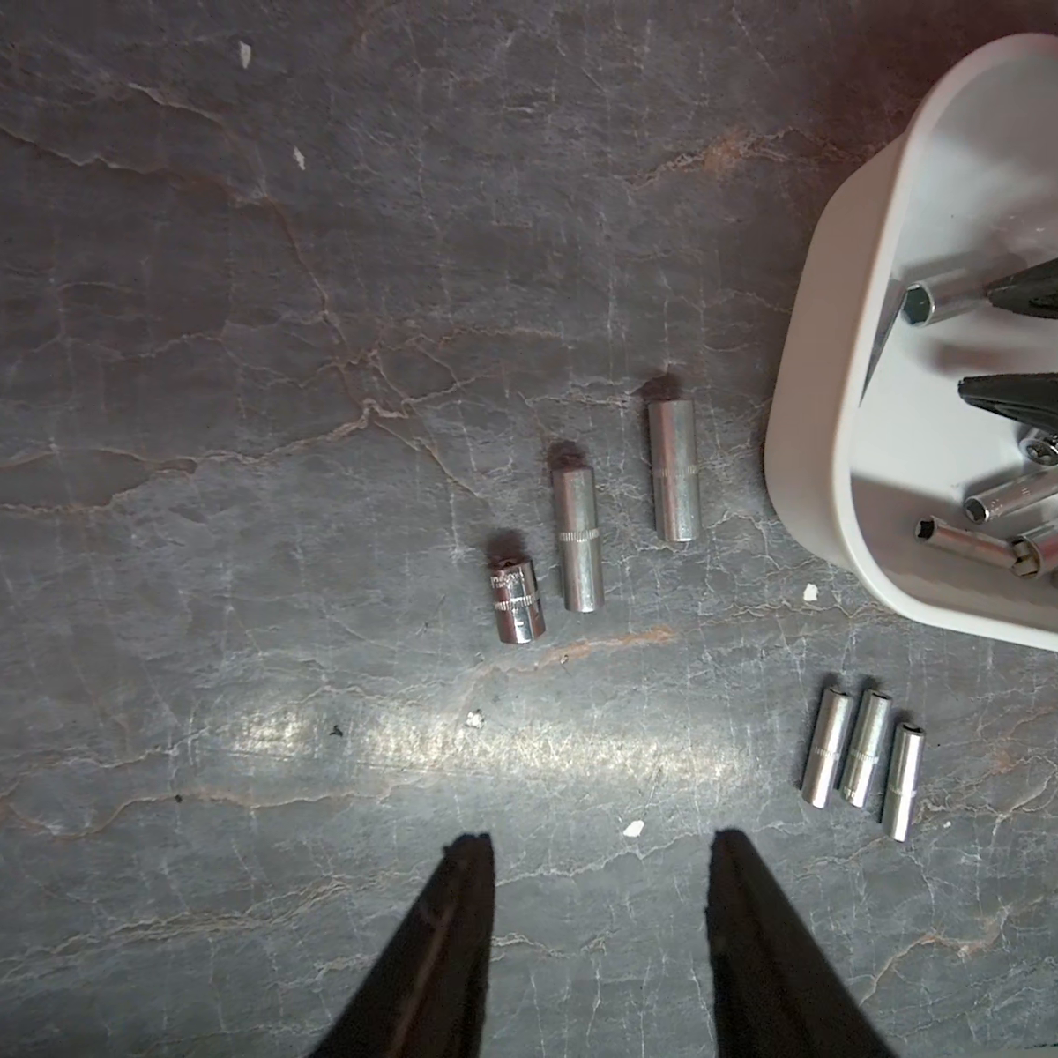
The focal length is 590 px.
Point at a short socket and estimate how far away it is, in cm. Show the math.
Location: (519, 619)
Endpoints: (509, 558), (523, 642)
Size in the image = √((523 - 509)² + (642 - 558)²) = 85 px
Actual size ≈ 2.8 cm
Distance from the camera = focal length · actual size / size in the image = 590 · 2.8 / 85 = 19.4 cm
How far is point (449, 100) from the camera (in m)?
0.192
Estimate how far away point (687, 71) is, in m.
0.209
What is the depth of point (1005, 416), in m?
0.234
